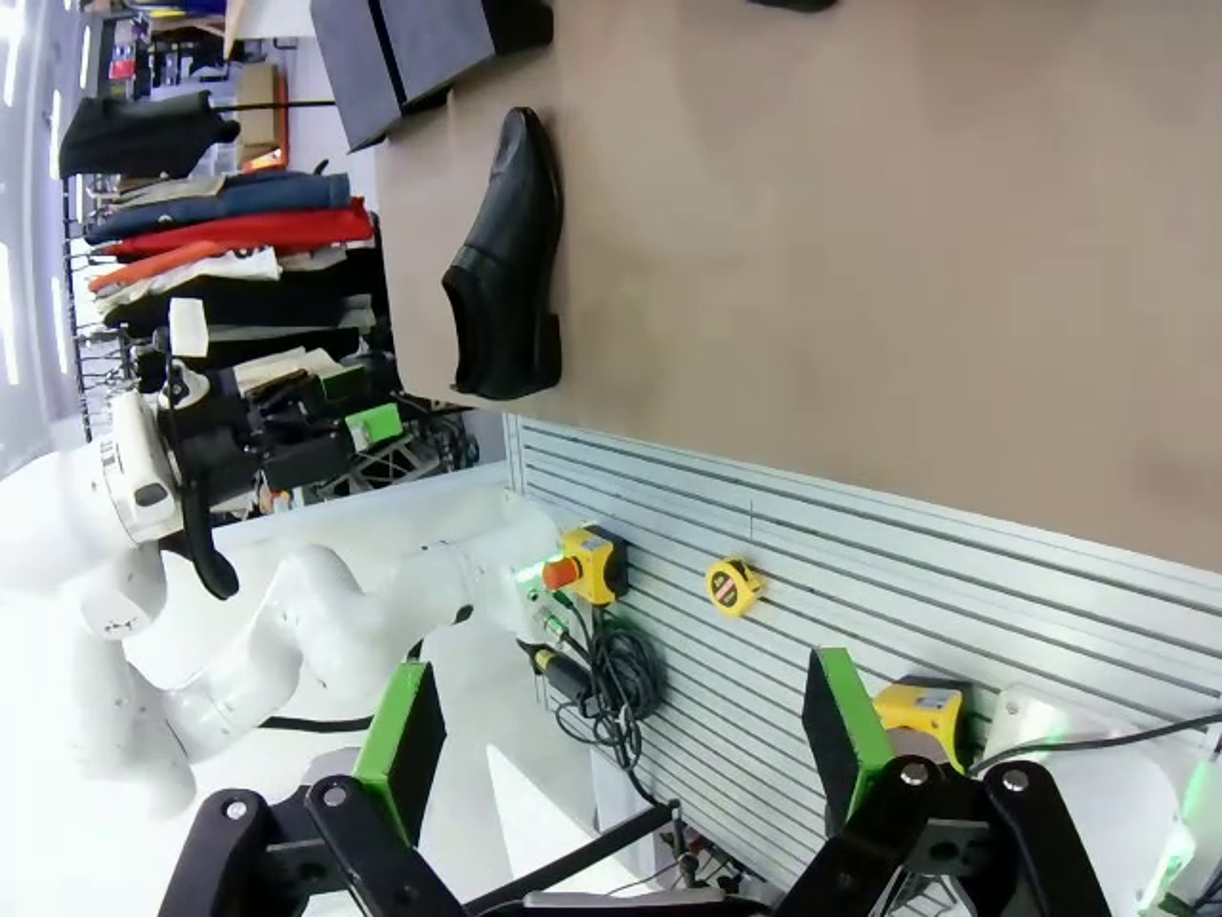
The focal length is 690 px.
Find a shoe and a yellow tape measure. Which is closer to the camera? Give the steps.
Shoe: at (499, 277), depth ~ 58.9 cm
Yellow tape measure: at (732, 583), depth ~ 71.3 cm
Depths: 58.9 < 71.3
Answer: shoe
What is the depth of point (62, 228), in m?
3.310
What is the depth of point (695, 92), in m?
0.443
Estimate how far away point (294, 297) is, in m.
1.644
